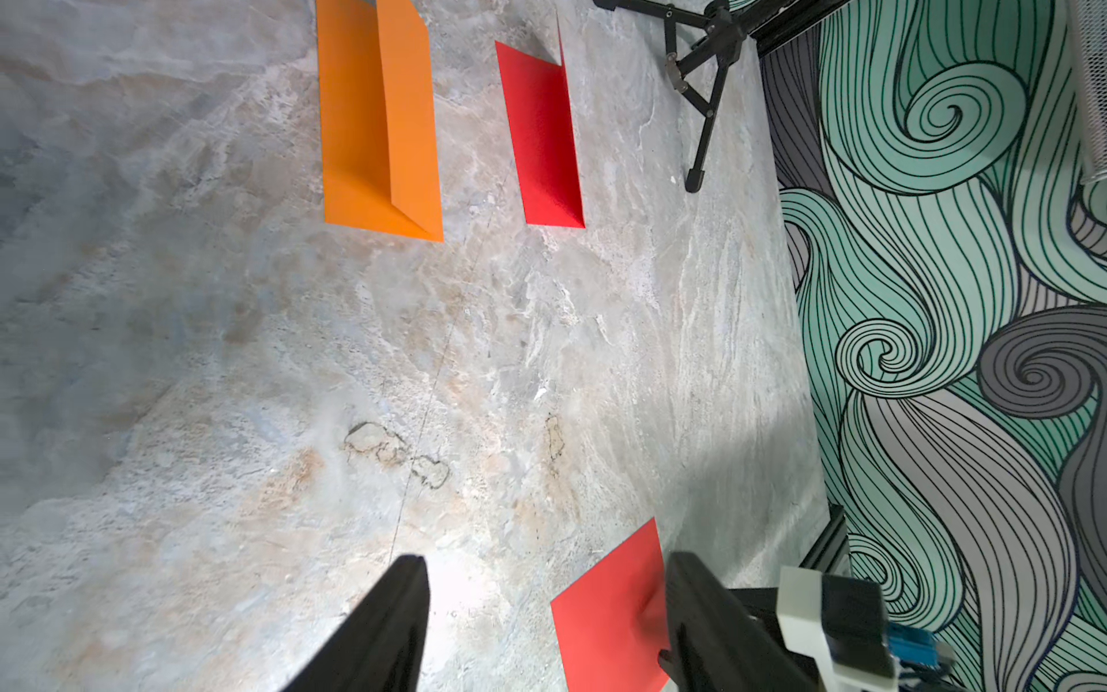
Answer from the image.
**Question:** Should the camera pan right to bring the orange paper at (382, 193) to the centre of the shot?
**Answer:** no

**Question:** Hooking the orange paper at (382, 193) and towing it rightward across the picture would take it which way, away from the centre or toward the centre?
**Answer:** toward the centre

